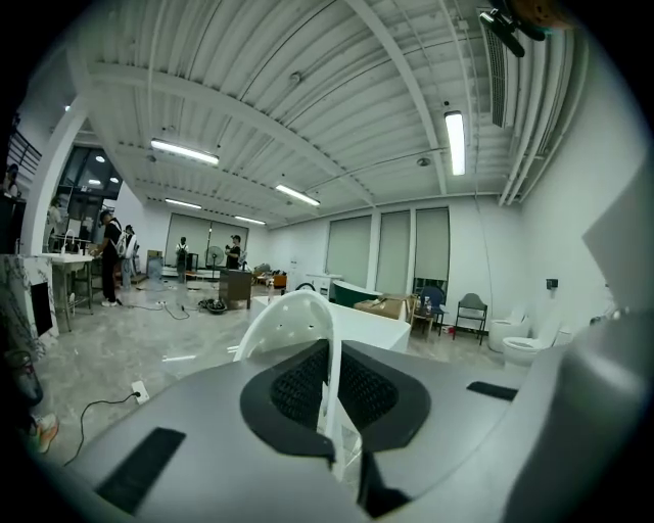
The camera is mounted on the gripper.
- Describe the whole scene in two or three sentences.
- A bright, spacious interior with white walls, a ribbed white ceiling and long fluorescent lights is seen through a fisheye lens. A few people stand on the left and in the background, while chairs, toilets and other furnishings sit around the shiny grey floor. A white curved chair back is close to the camera, just beyond the grey and black gripper.
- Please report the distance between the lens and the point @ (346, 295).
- 3.51 m.
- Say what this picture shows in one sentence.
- A wide fisheye view of a large white room with a glossy floor, where a gripper is in the foreground and several people stand in the background.
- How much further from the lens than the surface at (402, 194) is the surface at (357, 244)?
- 1.08 m.
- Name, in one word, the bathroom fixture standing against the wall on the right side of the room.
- Toilet
